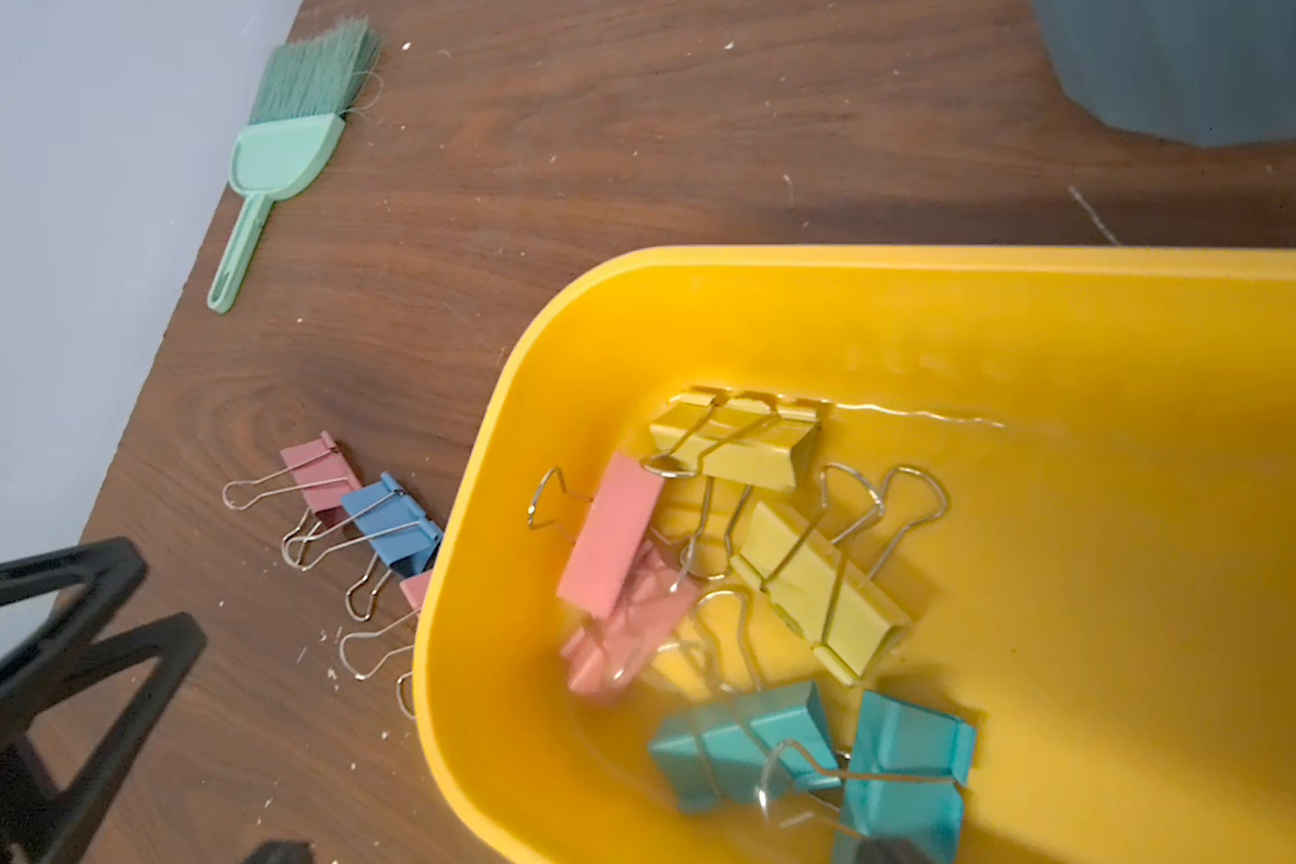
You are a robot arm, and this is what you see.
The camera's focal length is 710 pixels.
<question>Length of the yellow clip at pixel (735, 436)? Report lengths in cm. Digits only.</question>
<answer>5.4</answer>
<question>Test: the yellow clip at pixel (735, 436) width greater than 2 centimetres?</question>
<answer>Yep</answer>
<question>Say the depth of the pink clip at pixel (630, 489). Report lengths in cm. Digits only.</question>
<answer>24.9</answer>
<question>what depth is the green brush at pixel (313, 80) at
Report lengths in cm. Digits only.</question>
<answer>51.5</answer>
